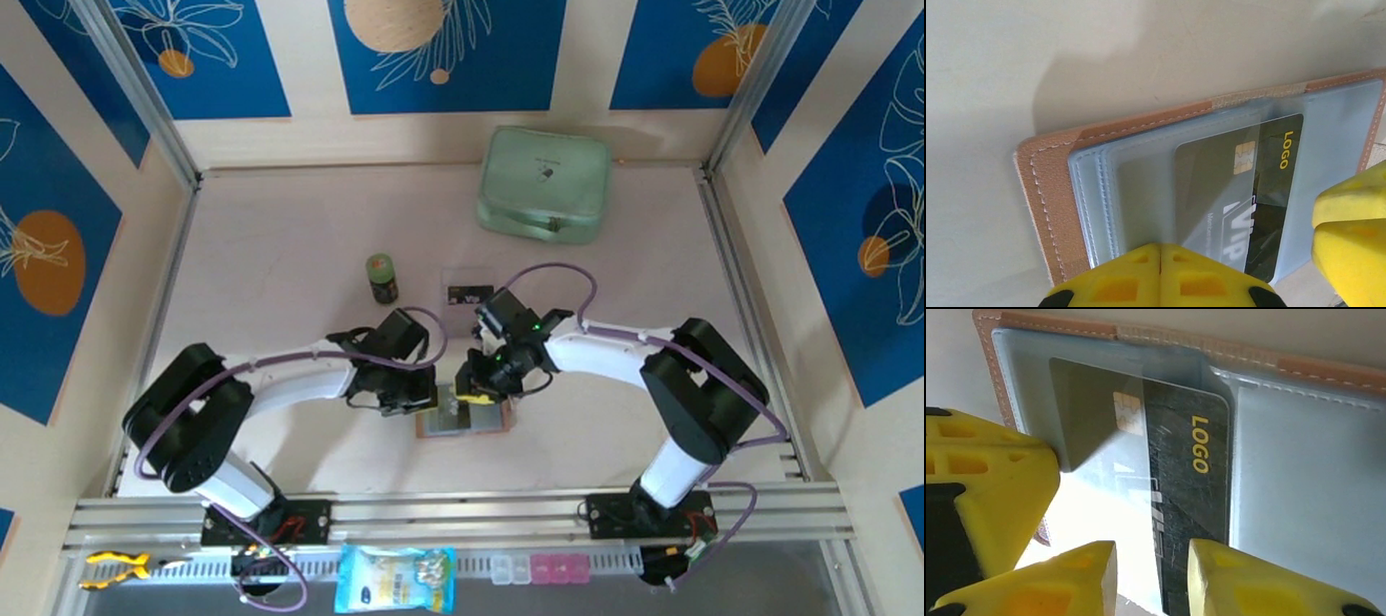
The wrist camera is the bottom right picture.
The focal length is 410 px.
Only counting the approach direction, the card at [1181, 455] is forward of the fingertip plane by 24mm.
